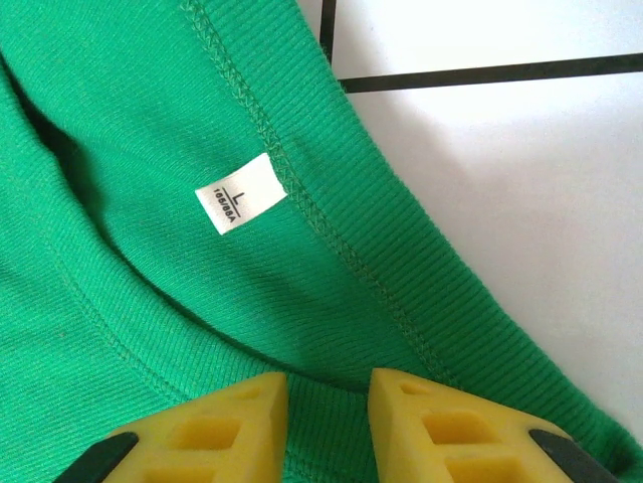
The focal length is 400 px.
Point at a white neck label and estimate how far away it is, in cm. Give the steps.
Position in the image: (241, 193)
Endpoints: (231, 174), (254, 216)
Span in pixels = sqrt((254 - 231)^2 + (216 - 174)^2) = 48 px
Real span: about 1.3 cm
Depth = focal length * real span / span in pixels = 400 * 1.3 / 48 = 10.8 cm
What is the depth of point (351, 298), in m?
0.098
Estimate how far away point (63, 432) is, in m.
0.120
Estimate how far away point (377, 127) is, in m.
0.099
